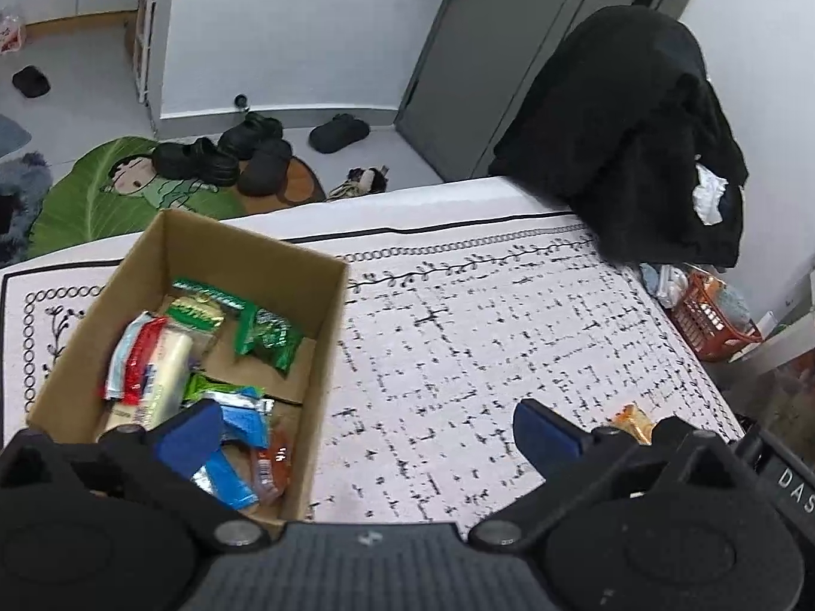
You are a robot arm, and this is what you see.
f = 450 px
dist the cardboard box @ (301,284) to the black garment @ (614,122) in inches? Round it. Number only.
Answer:
19
Before the grasp: does the green packet @ (265,336) fit within a 2.6 inches grip aperture? Return a boolean.
Answer:
True
Is the black garment @ (614,122) nearer to the camera than the cardboard box @ (301,284), or the other way round?
Answer:
cardboard box
